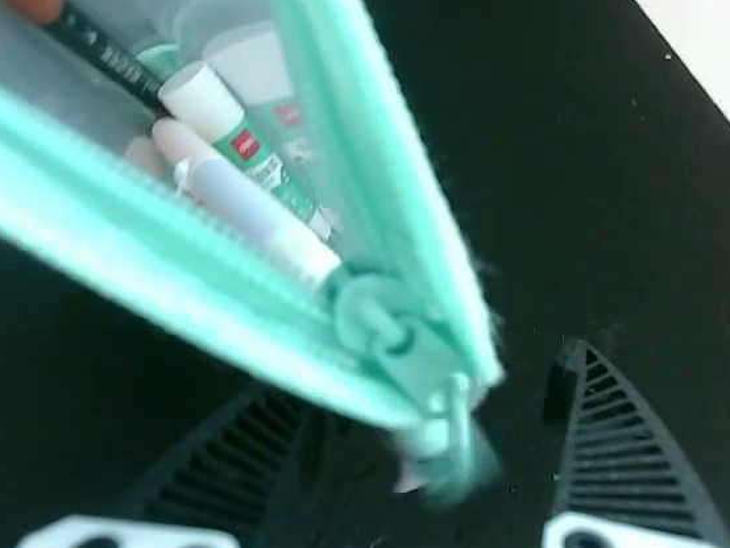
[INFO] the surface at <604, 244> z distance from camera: 0.311 metres.
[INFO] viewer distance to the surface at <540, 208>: 0.307 metres.
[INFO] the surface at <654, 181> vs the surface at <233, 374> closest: The surface at <233, 374>.
